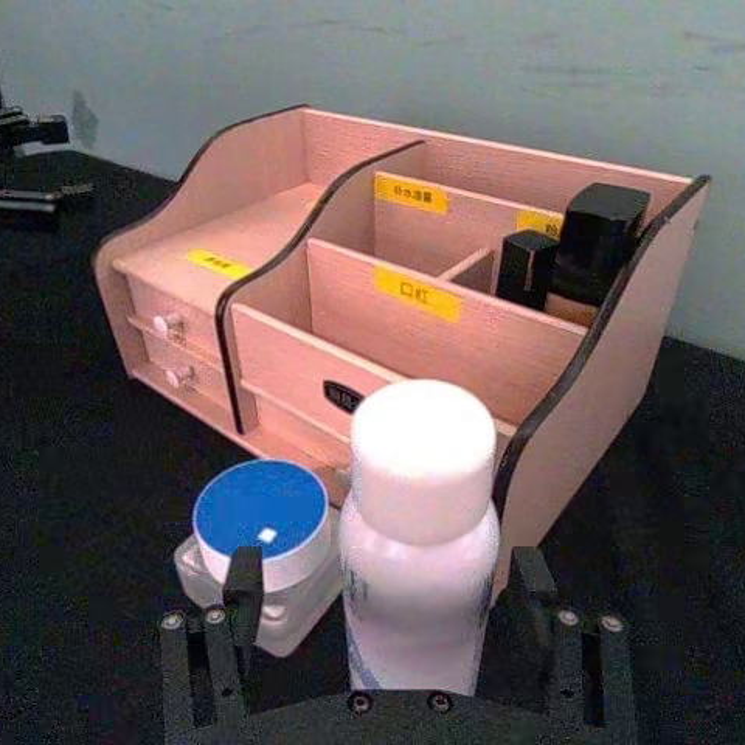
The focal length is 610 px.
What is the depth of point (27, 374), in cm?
41.6
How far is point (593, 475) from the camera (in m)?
0.33
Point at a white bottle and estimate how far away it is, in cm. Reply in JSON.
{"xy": [418, 516], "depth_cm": 14.2}
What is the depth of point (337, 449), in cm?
31.1
